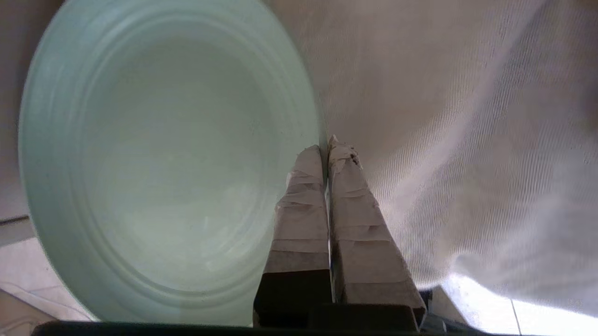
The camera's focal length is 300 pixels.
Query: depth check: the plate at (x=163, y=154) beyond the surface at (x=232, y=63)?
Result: yes
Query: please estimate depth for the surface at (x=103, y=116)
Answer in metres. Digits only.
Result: 0.181
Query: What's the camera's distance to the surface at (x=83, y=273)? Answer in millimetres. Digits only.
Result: 176
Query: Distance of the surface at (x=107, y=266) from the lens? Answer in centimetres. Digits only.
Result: 18.1
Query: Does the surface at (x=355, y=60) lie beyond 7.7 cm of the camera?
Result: yes
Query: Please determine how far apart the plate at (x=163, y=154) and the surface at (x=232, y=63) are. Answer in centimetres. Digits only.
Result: 7.1
